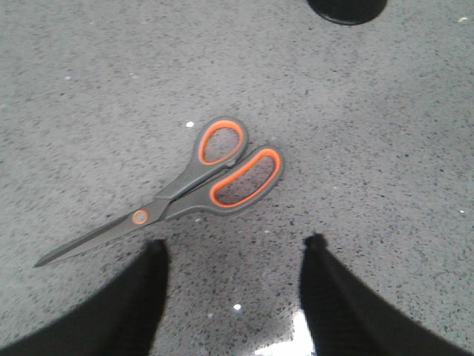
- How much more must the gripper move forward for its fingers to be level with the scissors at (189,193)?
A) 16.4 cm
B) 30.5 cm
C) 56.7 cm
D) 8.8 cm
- A)
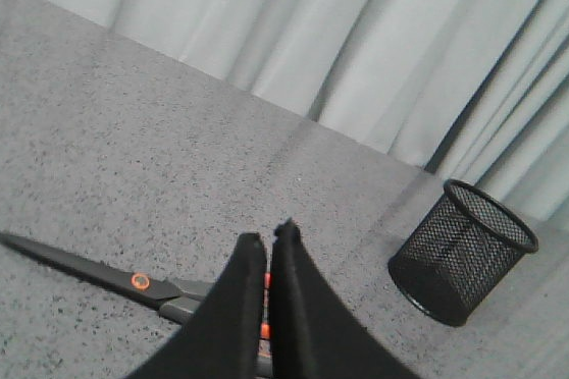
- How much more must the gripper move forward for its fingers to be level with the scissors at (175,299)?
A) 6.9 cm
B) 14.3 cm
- B)
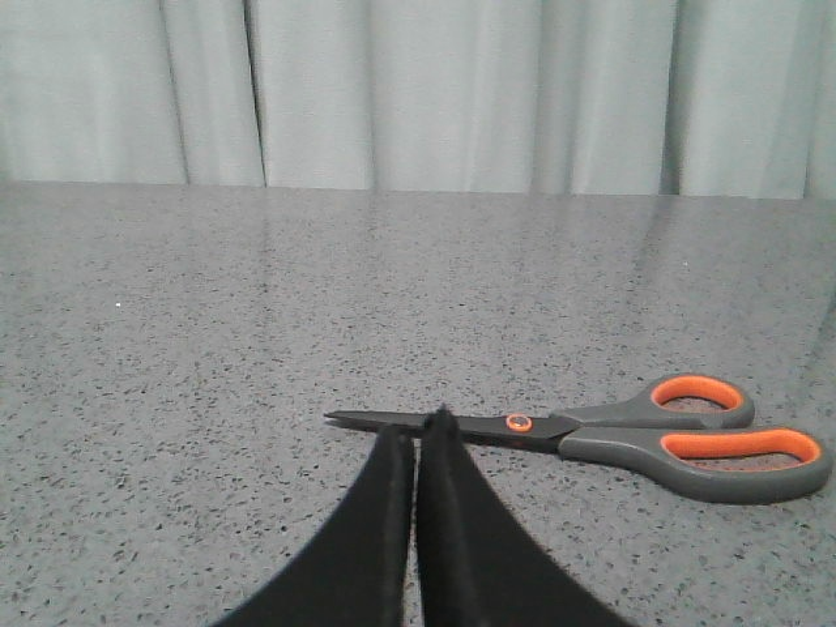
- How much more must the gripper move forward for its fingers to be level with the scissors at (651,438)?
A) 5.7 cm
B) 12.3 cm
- B)
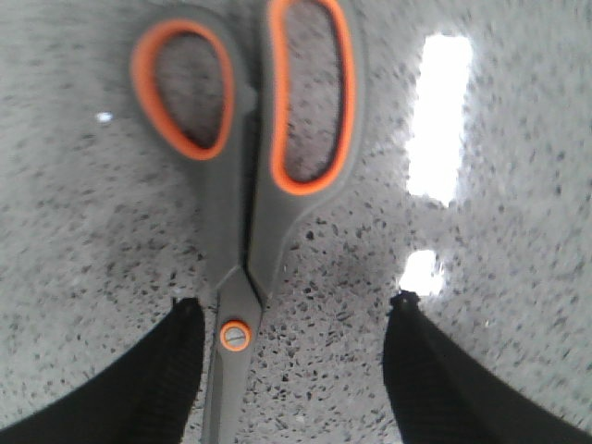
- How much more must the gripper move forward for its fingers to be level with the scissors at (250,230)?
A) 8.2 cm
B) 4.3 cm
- B)
